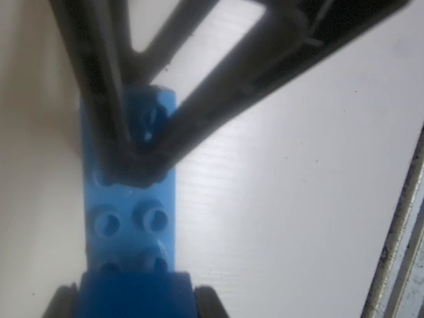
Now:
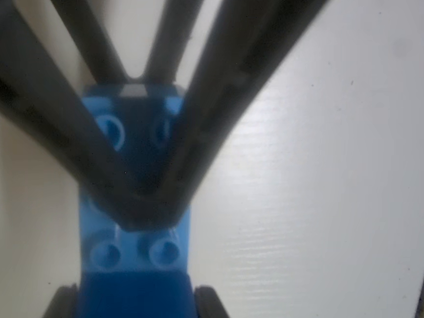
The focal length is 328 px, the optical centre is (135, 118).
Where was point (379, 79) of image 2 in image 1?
[338, 162]
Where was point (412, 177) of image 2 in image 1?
[354, 248]
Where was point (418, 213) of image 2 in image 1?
[355, 279]
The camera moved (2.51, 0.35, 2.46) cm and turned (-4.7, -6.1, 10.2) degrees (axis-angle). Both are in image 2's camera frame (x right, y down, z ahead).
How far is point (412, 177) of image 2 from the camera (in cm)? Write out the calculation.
Match in image 1: (354, 248)
Lens distortion: small, but non-square pixels can throw off triangulation
Depth ≈ 18.7 cm
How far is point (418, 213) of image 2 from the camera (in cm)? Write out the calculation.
Match in image 1: (355, 279)
Lens distortion: small, but non-square pixels can throw off triangulation
Depth ≈ 19.4 cm
